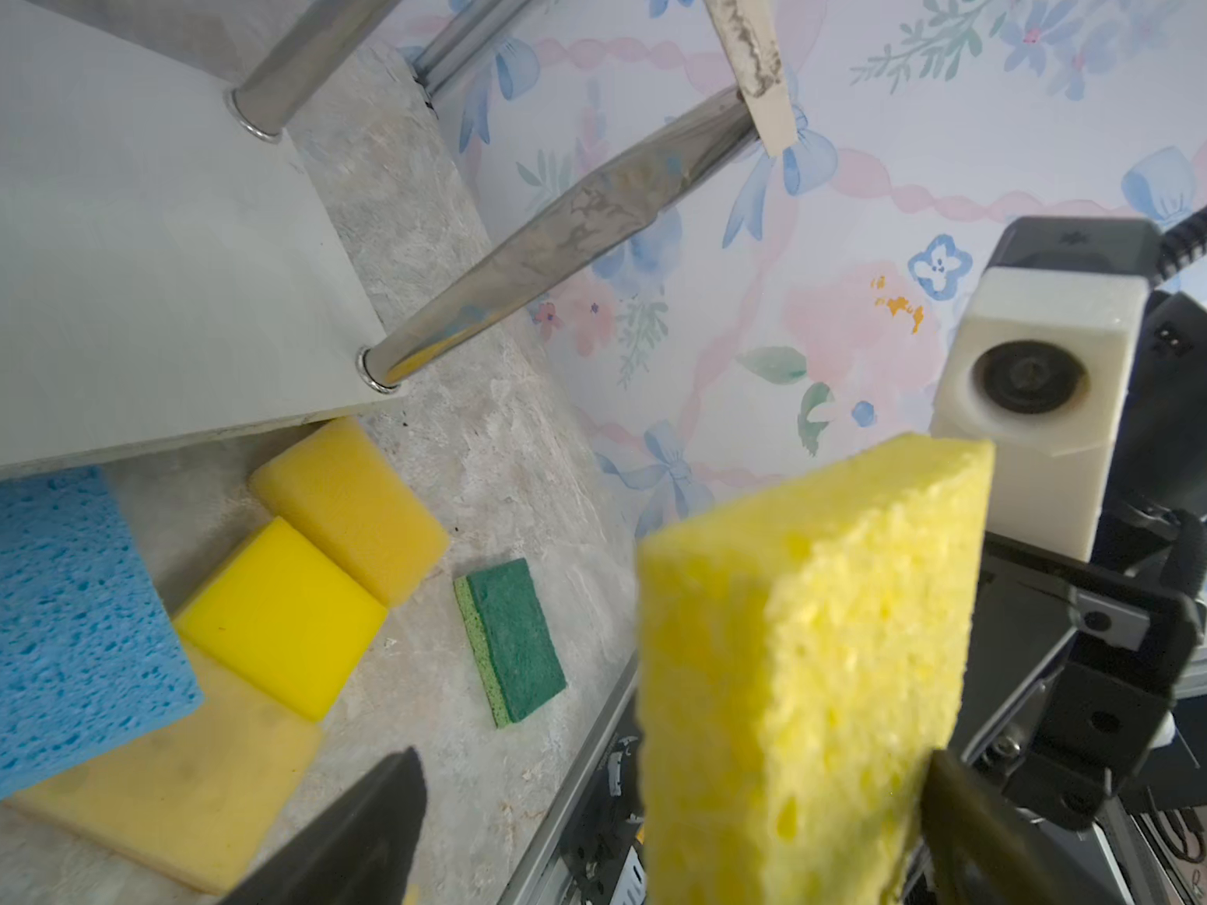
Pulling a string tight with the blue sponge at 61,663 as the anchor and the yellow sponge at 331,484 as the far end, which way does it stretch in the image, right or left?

right

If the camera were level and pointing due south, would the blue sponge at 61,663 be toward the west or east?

east

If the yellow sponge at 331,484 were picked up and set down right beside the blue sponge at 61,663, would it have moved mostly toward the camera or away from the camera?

toward the camera

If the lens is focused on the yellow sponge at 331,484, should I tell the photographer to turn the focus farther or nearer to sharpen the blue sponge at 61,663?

nearer

